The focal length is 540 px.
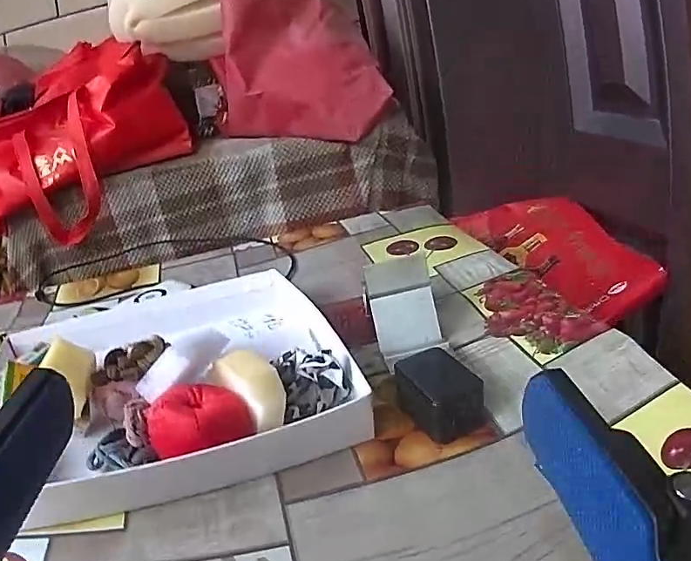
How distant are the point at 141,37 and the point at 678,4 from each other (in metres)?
0.808

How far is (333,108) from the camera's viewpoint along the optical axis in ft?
2.509

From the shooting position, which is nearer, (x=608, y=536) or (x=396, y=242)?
(x=608, y=536)

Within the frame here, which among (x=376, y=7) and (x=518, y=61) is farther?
(x=376, y=7)

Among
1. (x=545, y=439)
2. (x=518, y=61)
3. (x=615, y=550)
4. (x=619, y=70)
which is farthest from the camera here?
(x=518, y=61)

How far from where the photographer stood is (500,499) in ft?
0.971

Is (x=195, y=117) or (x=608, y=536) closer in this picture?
(x=608, y=536)

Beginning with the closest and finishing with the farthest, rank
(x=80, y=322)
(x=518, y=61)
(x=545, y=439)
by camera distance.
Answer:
(x=545, y=439)
(x=80, y=322)
(x=518, y=61)

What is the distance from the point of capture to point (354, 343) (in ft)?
1.601

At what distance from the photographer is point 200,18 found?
0.795m

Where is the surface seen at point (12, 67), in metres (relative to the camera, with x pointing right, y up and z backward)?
(-0.627, 0.391, -0.817)

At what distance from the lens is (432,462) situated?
1.115ft

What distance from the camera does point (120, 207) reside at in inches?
31.33

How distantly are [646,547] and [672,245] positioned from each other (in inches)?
26.66

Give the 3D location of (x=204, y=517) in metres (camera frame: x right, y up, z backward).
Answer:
(-0.086, -0.153, -0.313)

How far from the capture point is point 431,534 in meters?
0.283

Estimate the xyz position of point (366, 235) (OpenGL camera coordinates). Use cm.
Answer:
(2.7, 5.7, -69.3)

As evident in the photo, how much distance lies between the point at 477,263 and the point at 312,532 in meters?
0.363

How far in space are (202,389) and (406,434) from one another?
14.5 centimetres

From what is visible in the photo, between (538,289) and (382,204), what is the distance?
38.7 centimetres

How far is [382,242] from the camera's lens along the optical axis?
2.185ft

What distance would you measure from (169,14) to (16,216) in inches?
16.77

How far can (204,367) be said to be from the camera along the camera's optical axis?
0.374 meters
